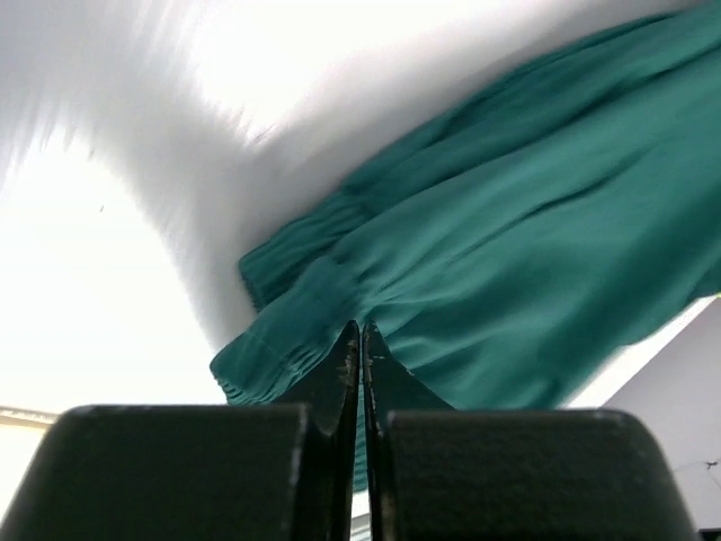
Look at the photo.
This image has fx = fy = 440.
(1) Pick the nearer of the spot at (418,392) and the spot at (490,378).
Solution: spot at (418,392)
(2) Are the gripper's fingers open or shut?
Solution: Shut, or nearly so
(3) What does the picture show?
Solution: A black gripper is positioned over a rumpled teal cloth lying on a shiny white surface.
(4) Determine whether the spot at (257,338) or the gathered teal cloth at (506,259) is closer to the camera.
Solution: spot at (257,338)
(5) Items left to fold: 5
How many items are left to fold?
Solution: 5 items
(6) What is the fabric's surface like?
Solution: It is plain, with soft folds and creases and a stitched edge.
